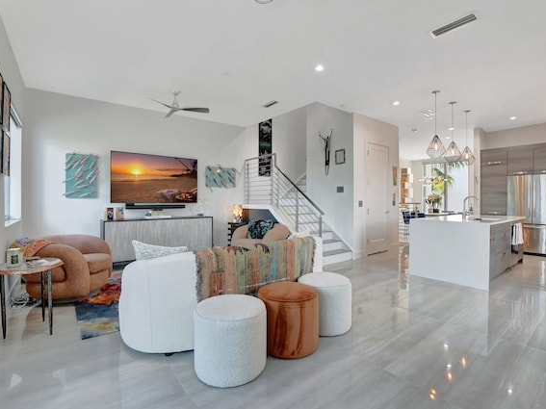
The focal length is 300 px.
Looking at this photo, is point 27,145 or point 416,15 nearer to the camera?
point 416,15

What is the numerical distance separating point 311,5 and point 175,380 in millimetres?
3231

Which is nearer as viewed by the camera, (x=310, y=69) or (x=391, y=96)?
(x=310, y=69)

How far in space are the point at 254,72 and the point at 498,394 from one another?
417 centimetres

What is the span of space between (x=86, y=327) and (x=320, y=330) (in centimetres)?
221

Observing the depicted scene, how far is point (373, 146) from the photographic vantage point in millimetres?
6563

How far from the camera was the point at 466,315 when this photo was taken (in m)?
3.19

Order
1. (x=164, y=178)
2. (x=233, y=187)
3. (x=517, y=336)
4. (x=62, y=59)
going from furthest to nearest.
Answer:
(x=233, y=187) → (x=164, y=178) → (x=62, y=59) → (x=517, y=336)

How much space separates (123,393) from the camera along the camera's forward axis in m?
1.90

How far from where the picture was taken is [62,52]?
371cm

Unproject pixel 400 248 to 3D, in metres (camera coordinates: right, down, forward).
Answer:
(3.01, 1.05, 7.13)

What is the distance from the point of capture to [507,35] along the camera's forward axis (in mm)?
3184

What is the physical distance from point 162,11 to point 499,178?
7718 mm

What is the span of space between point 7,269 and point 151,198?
3.48m

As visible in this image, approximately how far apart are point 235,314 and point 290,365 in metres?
0.61

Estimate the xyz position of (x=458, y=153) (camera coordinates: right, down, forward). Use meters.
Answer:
(3.25, -0.89, 5.26)

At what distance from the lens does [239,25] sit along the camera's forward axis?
308cm

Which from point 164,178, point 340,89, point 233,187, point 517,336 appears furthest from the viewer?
point 233,187

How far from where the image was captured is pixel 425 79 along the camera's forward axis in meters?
4.37

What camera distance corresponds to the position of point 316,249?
3295 mm

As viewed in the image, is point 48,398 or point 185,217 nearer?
point 48,398

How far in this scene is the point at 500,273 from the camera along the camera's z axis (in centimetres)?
467

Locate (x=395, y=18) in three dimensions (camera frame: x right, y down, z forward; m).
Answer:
(1.19, -1.80, 2.92)
